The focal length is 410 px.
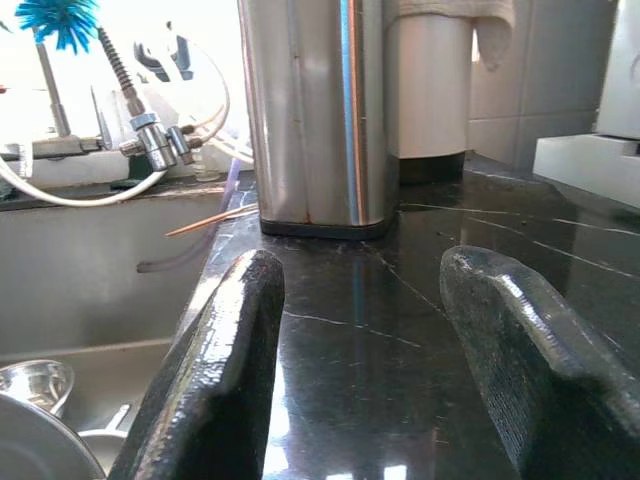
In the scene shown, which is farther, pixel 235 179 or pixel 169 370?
pixel 235 179

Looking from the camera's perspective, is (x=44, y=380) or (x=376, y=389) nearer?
(x=376, y=389)

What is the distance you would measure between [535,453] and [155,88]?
0.55 m

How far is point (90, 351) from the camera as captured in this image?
0.57 meters

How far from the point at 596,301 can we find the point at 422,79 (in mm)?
286

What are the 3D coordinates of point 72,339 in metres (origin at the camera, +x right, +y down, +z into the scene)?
(-0.358, 0.152, 0.571)

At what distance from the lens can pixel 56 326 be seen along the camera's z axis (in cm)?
56.3

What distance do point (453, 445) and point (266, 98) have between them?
0.831ft

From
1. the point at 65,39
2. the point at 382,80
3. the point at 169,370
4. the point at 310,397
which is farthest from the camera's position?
the point at 65,39

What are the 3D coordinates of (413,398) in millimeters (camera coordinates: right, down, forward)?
(38, 66, 159)

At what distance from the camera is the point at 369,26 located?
26.9cm

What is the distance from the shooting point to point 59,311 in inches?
21.89

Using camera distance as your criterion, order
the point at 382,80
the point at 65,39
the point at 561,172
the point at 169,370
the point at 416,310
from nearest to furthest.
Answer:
the point at 169,370
the point at 416,310
the point at 382,80
the point at 65,39
the point at 561,172

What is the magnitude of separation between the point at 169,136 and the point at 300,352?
0.28 meters

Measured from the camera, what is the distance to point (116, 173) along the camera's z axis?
55.8cm

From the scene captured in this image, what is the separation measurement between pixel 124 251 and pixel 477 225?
44.8 centimetres

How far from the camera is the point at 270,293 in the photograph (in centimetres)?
8.4

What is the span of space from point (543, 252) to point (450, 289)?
0.22 meters

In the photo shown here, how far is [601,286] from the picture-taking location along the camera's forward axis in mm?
229

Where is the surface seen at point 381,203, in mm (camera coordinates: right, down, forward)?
(50, -25, 316)

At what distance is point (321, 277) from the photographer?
260mm

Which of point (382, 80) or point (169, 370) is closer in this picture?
point (169, 370)

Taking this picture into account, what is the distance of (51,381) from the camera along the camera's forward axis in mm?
517
